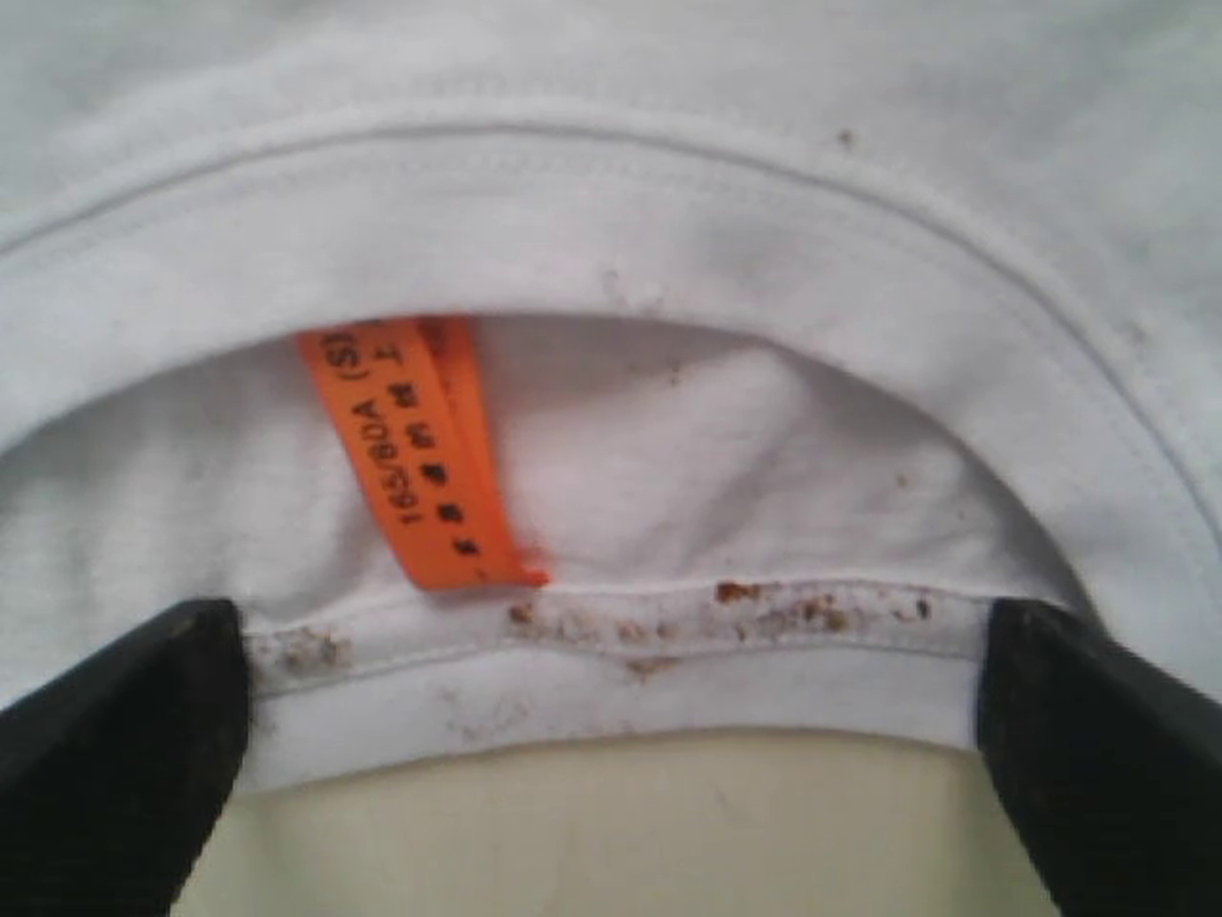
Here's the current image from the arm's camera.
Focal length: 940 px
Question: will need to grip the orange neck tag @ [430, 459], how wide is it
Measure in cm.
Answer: 1.6

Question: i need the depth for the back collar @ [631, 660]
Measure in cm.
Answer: 11.6

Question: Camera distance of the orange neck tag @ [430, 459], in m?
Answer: 0.102

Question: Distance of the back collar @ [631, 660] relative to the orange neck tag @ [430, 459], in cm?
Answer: 3.6

